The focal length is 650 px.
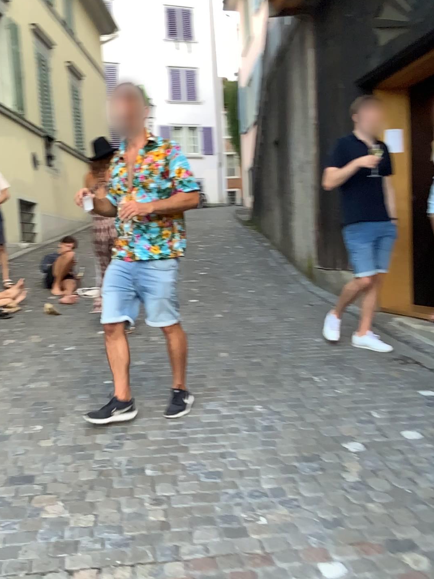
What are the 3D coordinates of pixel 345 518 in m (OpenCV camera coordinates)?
(0.50, 0.90, 2.52)

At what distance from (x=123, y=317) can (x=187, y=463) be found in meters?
0.89

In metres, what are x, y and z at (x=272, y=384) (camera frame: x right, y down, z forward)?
(0.36, 0.62, 4.18)

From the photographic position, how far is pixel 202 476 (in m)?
2.91

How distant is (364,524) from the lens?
247 cm

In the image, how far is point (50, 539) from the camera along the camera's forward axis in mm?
2364

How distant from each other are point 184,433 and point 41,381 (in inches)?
51.1

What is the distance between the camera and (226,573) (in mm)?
2171

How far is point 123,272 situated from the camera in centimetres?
352

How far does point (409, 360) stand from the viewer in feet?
15.4

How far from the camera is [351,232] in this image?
4.92 metres

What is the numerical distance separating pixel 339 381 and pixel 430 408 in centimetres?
65

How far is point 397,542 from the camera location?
235cm

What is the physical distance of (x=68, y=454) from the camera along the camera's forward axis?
10.2 ft

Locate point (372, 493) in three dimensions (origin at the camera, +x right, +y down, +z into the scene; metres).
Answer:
(0.66, 0.86, 2.72)
